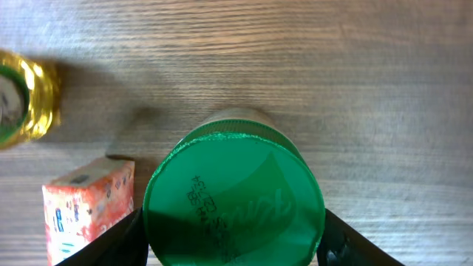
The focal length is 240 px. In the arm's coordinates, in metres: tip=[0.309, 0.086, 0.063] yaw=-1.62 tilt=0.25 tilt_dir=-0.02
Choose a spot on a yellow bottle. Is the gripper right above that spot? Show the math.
Yellow bottle: pixel (28, 78)
Going straight down, the gripper lands at: (233, 220)
Error right in the image ≈ -0.126 m
Error up in the image ≈ 0.058 m
Image right, in the arm's axes = (cos(yaw), sin(yaw)) = (cos(-1.62), sin(-1.62)) = (-0.049, -0.999)
Image up, in the arm's axes = (-sin(yaw), cos(yaw)) = (0.999, -0.049)
Move = error right * image right + error up * image up = -0.126 * (-0.049, -0.999) + 0.058 * (0.999, -0.049) = (0.064, 0.123) m
Target = tip + move = (0.309, 0.086) + (0.064, 0.123) = (0.373, 0.209) m
Length of the move = sqrt(0.064^2 + 0.123^2) = 0.139 m
Lined up (within 0.02 m)? 0.139 >= 0.02, so no
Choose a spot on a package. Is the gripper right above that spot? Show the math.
Package: pixel (87, 196)
Going straight down, the gripper lands at: (233, 220)
Error right in the image ≈ -0.075 m
Error up in the image ≈ -0.003 m
Image right, in the arm's axes = (cos(yaw), sin(yaw)) = (cos(-1.62), sin(-1.62)) = (-0.049, -0.999)
Image up, in the arm's axes = (-sin(yaw), cos(yaw)) = (0.999, -0.049)
Move = error right * image right + error up * image up = -0.075 * (-0.049, -0.999) + (-0.003) * (0.999, -0.049) = (0.001, 0.075) m
Target = tip + move = (0.309, 0.086) + (0.001, 0.075) = (0.310, 0.161) m
Length of the move = sqrt(0.001^2 + 0.075^2) = 0.075 m
Lined up (within 0.02 m)? 0.075 >= 0.02, so no
